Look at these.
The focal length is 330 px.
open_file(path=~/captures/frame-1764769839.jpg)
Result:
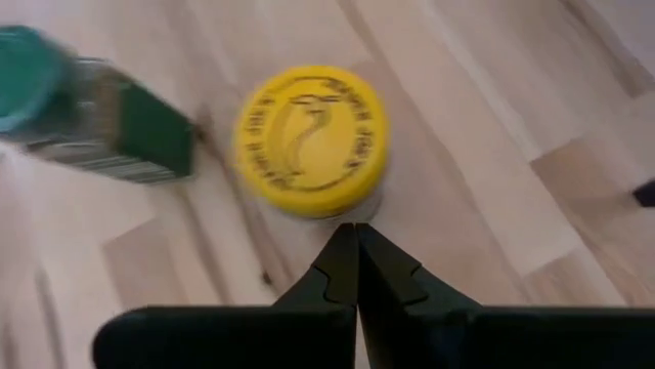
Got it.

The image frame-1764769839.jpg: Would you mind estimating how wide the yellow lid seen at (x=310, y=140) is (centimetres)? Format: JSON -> {"estimate_cm": 4.8}
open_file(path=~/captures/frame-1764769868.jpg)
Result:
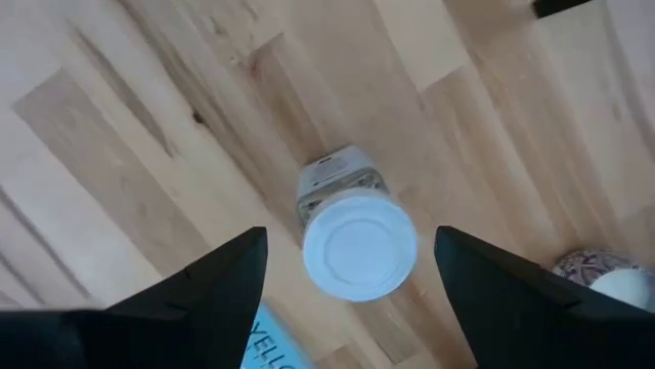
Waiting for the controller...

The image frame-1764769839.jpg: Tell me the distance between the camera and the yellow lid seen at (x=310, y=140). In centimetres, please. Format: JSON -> {"estimate_cm": 10.0}
